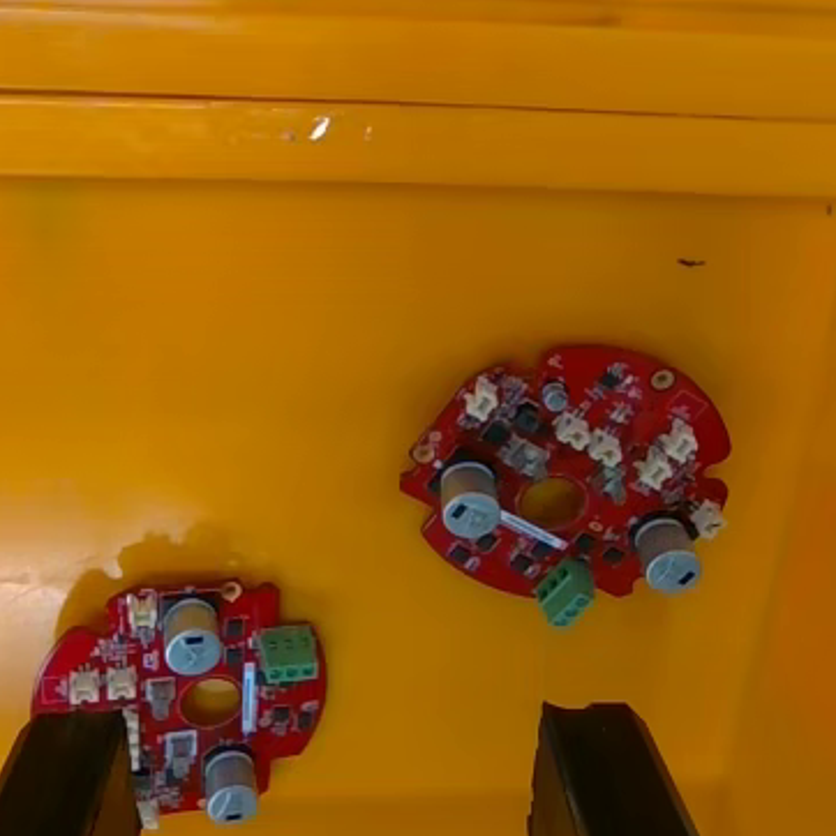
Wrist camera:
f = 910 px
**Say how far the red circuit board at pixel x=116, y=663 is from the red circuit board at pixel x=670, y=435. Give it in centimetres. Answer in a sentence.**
The actual distance between the red circuit board at pixel x=116, y=663 and the red circuit board at pixel x=670, y=435 is close to 17.5 centimetres.

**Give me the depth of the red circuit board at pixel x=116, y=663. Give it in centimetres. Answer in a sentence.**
Looking through the camera, the red circuit board at pixel x=116, y=663 is about 27.0 centimetres away.

